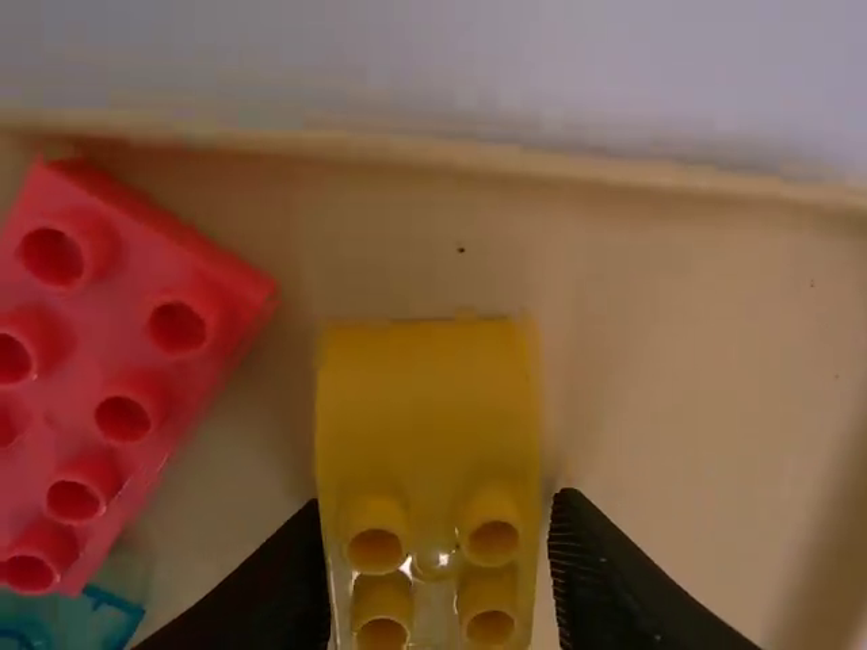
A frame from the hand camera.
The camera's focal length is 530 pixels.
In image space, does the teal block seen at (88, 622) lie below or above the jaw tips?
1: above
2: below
2
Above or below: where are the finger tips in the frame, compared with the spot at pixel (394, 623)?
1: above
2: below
1
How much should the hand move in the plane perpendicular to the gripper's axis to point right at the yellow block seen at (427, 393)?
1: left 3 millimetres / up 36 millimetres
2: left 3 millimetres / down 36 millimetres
1
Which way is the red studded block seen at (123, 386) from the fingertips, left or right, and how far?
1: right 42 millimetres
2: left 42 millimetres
2
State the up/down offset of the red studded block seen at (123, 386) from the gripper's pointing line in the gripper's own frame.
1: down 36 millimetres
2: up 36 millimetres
2
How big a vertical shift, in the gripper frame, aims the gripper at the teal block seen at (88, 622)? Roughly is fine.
Down 16 millimetres.
